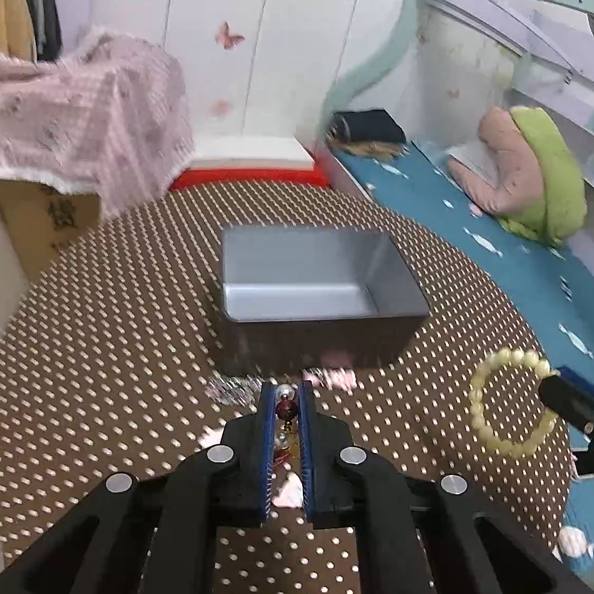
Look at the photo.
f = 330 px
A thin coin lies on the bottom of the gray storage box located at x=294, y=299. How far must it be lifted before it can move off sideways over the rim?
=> Roughly 65mm
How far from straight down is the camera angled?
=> Roughly 45°
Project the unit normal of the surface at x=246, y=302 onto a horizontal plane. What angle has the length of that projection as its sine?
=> Roughly 1°
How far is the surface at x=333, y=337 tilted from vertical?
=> Roughly 1°
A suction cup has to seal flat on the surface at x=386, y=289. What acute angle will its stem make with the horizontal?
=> Roughly 1°
